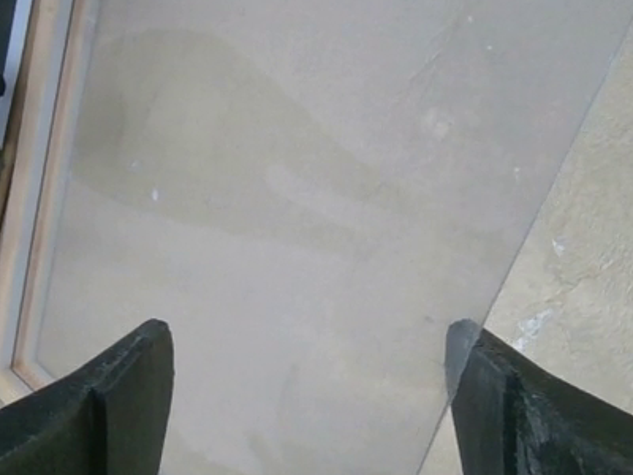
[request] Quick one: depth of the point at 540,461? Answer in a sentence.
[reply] From the look of it, the point at 540,461 is 0.087 meters from the camera.
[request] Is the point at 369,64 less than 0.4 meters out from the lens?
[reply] yes
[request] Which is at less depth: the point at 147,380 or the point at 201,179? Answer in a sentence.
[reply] When the point at 147,380 and the point at 201,179 are compared by distance to the camera, the closer is the point at 147,380.
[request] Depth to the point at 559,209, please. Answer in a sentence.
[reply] The range from the camera to the point at 559,209 is 0.215 meters.
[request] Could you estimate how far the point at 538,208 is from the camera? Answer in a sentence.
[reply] In this image, the depth of the point at 538,208 is roughly 0.219 meters.
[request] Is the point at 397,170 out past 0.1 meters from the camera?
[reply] yes
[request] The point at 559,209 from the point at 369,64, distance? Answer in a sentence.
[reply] The 3D distance between the point at 559,209 and the point at 369,64 comes to 0.087 meters.
